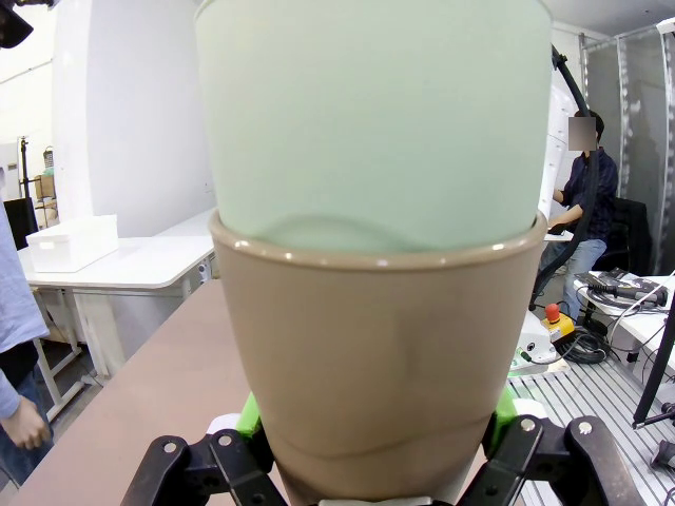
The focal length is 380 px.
What depth does the camera see point x=110, y=44 at? Reply in plain English. Approximately 1.686 m.
Of point x=203, y=331 and point x=361, y=432, which one is farther from the camera? Reply in plain English. Point x=203, y=331 is farther.
Tell me how far into the scene point x=444, y=213 sits, measured from the camera. Reply in plain English. Estimated at 0.063 m.
